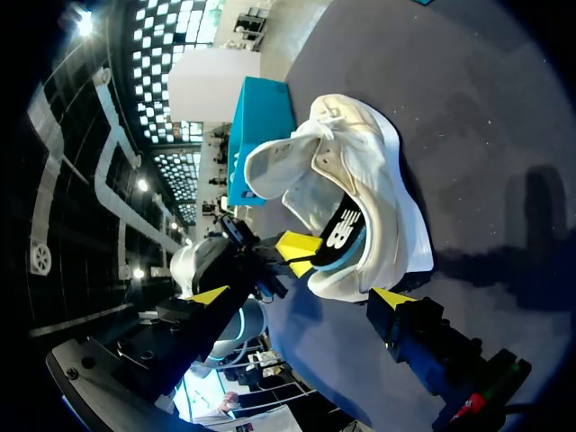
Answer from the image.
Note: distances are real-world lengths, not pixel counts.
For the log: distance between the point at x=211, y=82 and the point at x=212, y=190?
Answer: 4.27 meters
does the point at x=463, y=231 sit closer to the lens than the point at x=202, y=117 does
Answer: Yes
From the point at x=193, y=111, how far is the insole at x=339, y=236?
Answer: 6.75 meters
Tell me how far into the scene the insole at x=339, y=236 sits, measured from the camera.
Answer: 0.16 meters
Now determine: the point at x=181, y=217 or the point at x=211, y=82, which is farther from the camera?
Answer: The point at x=181, y=217
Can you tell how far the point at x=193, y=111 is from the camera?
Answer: 4.68 meters
